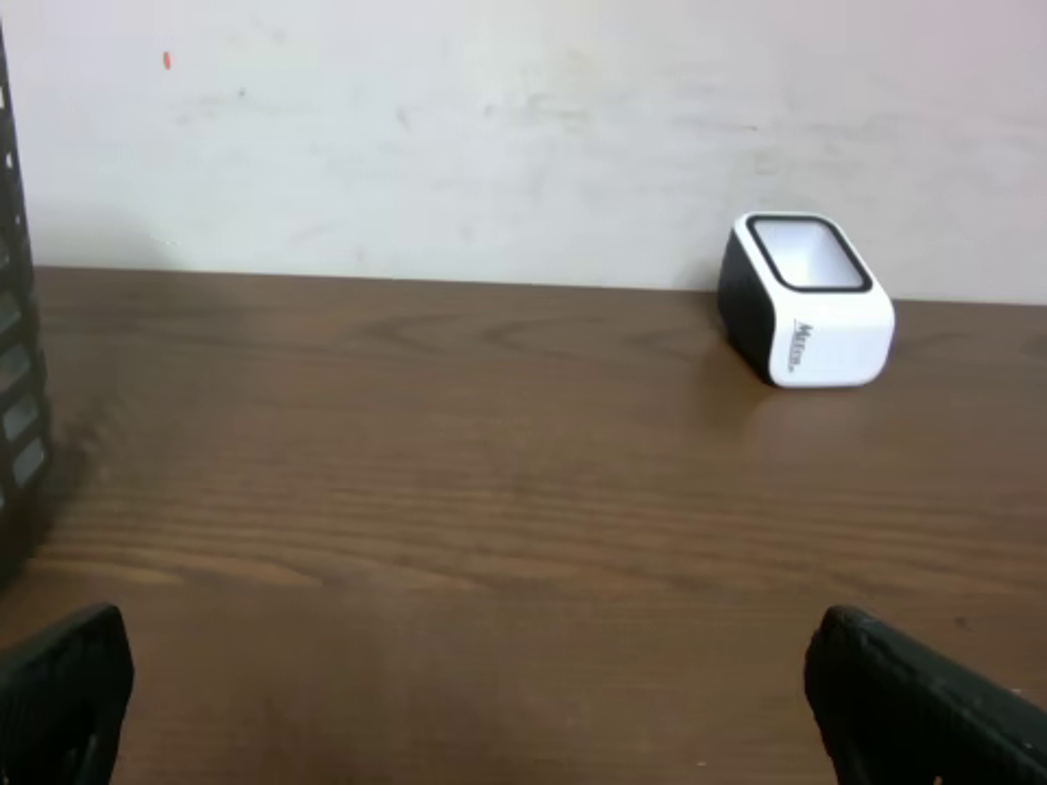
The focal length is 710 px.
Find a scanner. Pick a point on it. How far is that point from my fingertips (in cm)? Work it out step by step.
Where the fingertips would meet: pixel (461, 644), depth ~ 9.5 cm
Scanner: pixel (810, 302), depth ~ 46.4 cm
Forward = object depth - fingertip depth = 46.4 - 9.5 = 36.9 cm
Right of the fingertips ~ 22.6 cm
Down from the fingertips ~ -9.4 cm
Distance = sqrt(forward**2 + right**2 + down**2) = sqrt(36.9**2 + 22.6**2 + (-9.4)**2) = 44.3 cm
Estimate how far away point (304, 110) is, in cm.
54.7
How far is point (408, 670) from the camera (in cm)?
28.6
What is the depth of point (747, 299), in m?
0.51
